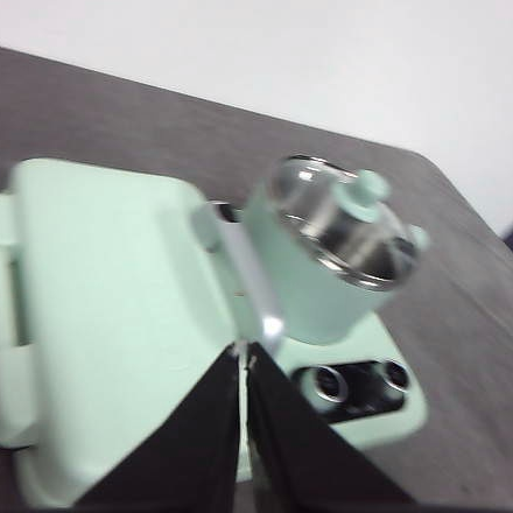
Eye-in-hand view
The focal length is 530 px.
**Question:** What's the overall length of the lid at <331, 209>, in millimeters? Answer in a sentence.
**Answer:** In the real world, the longest dimension of the lid at <331, 209> is about 150 mm.

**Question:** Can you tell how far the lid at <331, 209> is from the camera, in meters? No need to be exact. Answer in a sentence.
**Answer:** The lid at <331, 209> appears at a camera distance of 0.45 m.

